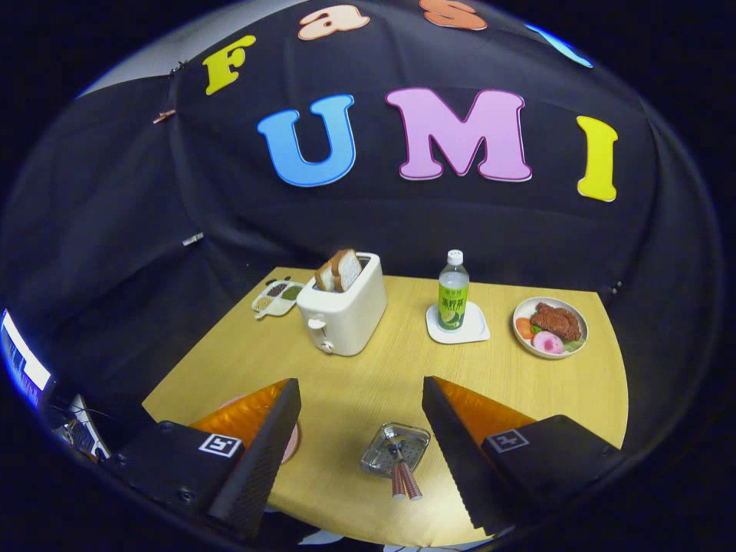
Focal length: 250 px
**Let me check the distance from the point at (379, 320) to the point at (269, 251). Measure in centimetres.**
60.4 centimetres

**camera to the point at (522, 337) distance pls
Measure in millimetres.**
462 millimetres

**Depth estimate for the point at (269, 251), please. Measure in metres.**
0.971 metres

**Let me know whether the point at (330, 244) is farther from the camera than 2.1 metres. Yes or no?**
No

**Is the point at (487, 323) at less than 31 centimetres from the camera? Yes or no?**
No

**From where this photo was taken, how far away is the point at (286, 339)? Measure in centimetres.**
62.0 centimetres

